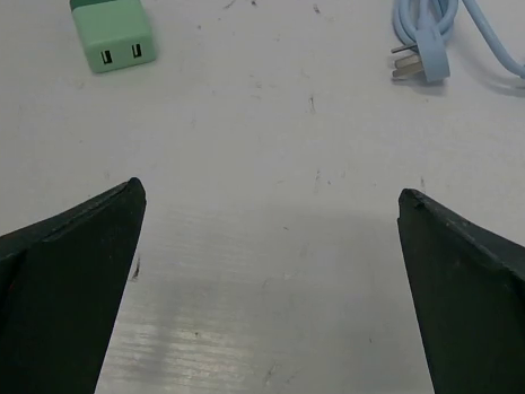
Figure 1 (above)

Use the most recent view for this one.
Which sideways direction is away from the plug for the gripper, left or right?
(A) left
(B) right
(B) right
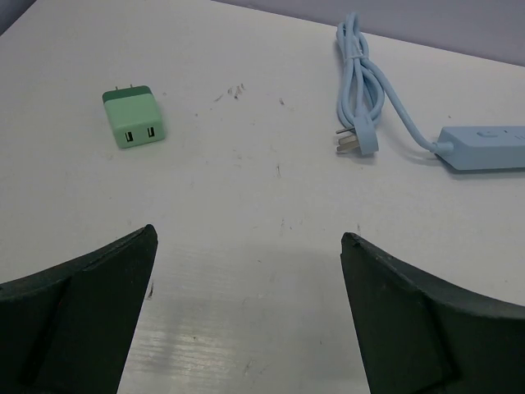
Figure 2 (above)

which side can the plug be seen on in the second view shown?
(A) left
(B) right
(A) left
